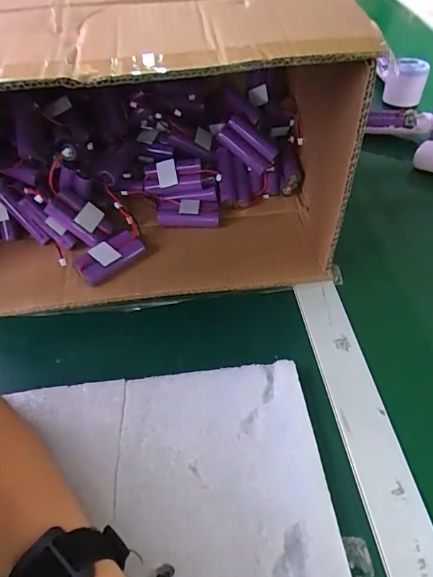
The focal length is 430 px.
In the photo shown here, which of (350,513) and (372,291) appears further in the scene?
(372,291)

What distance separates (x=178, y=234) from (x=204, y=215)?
1.37 inches

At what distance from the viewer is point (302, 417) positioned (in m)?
0.33

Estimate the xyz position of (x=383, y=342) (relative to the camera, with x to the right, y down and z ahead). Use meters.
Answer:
(0.282, 0.091, 0.733)

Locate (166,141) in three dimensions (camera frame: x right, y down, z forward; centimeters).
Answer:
(-5.8, -17.0, 50.2)

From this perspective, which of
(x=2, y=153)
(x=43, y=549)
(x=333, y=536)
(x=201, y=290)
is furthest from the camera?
(x=2, y=153)

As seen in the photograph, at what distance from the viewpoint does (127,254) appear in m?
0.43

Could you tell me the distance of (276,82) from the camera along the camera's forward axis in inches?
18.94

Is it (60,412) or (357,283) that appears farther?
(357,283)

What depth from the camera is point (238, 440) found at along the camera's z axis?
12.63 inches

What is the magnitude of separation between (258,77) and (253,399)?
13.97 inches

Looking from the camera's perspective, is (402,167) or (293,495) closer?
(293,495)

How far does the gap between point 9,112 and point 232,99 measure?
24.5cm

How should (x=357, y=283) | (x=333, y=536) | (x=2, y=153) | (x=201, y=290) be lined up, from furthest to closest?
1. (x=357, y=283)
2. (x=2, y=153)
3. (x=201, y=290)
4. (x=333, y=536)

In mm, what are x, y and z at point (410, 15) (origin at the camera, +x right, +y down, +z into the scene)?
(471, -663, 1055)

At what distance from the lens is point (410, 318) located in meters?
0.70

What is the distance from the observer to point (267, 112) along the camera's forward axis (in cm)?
52.3

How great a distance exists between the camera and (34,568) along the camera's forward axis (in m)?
0.23

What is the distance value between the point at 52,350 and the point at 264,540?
235mm

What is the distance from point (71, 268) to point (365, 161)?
441 millimetres

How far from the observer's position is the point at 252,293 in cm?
42.7

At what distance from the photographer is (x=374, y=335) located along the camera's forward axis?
738 millimetres

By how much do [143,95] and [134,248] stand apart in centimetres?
18.2
